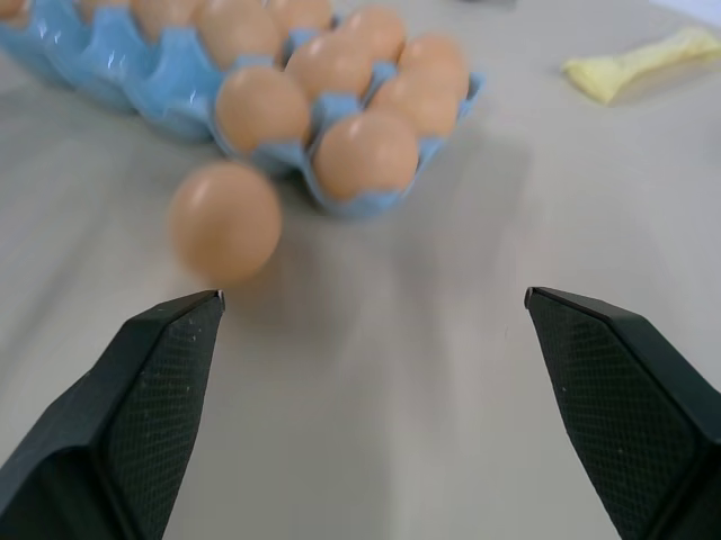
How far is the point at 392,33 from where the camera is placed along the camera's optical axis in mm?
256

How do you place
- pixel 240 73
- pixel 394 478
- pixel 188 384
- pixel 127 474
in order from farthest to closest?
pixel 240 73
pixel 394 478
pixel 188 384
pixel 127 474

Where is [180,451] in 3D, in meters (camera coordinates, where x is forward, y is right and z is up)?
(0.075, -0.029, -0.031)

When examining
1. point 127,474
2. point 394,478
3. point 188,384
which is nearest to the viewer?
point 127,474

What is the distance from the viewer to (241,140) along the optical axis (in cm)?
19.3

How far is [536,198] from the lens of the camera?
244mm

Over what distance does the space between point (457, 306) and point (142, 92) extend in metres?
0.180

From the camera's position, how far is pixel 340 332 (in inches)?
6.61

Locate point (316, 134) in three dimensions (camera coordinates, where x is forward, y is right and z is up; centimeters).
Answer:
(20.5, -1.7, 6.1)

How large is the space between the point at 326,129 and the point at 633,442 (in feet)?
0.556

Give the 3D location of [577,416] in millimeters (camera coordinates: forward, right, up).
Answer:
(81, 42, -28)

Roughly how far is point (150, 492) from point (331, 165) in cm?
14.3

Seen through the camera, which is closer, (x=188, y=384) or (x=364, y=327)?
(x=188, y=384)

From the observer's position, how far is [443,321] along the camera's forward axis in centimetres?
17.8

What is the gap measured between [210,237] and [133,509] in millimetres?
102

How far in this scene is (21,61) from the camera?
0.226 meters

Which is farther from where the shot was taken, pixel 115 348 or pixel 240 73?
pixel 240 73

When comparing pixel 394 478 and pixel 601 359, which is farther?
pixel 394 478

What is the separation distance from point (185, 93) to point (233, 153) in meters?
0.056

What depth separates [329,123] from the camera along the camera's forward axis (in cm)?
20.4

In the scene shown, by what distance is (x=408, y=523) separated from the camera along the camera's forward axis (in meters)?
0.126

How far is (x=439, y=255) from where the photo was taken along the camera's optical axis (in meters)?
0.204
